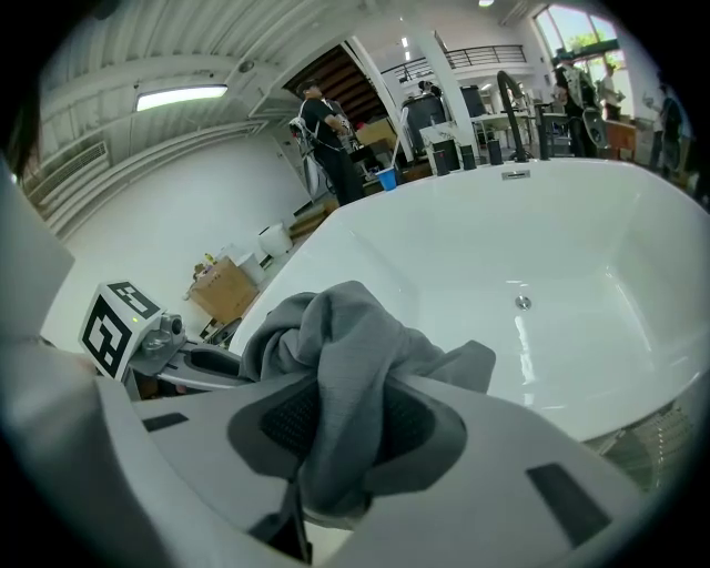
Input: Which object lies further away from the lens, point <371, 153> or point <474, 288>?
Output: point <371, 153>
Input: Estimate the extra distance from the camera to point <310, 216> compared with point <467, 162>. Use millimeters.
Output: about 2761 mm
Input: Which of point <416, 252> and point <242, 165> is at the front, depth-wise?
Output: point <416, 252>
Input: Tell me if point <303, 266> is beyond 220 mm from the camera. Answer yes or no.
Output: yes
